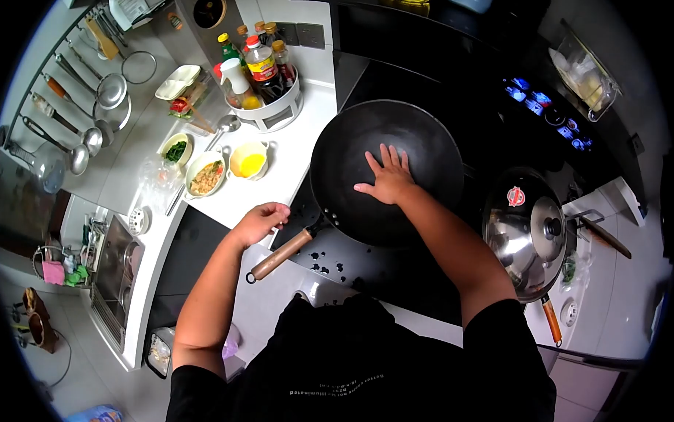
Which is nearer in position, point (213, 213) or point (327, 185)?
point (327, 185)

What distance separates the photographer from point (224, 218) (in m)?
0.68

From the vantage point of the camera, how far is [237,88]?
1.733ft

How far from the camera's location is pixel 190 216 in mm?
1231

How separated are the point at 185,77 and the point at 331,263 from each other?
0.77 meters

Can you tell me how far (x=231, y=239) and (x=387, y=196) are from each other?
310 mm

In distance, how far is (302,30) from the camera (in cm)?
50.7

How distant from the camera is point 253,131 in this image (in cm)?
73.4

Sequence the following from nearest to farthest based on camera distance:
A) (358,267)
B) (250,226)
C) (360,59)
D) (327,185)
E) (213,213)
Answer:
(250,226), (327,185), (358,267), (213,213), (360,59)

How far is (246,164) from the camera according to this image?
0.69 metres

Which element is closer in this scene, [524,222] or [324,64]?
[524,222]

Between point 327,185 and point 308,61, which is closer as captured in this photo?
point 327,185

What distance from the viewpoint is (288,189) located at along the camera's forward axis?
67.5 centimetres

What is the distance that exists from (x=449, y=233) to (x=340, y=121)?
36.7 centimetres

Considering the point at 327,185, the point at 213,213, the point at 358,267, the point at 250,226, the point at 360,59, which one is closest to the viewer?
the point at 250,226

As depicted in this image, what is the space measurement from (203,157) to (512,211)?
0.95 metres

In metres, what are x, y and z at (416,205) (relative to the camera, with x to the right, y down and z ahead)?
(0.148, -0.010, 0.403)

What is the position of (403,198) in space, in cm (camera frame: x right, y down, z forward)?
(13.0, -2.4, 42.5)

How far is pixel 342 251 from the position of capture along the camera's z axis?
0.63 metres

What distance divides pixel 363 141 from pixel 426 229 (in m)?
0.31

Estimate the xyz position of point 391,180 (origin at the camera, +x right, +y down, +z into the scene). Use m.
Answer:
(0.114, -0.063, 0.462)

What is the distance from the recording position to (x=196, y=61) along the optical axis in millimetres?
509

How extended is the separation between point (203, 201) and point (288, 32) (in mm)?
626
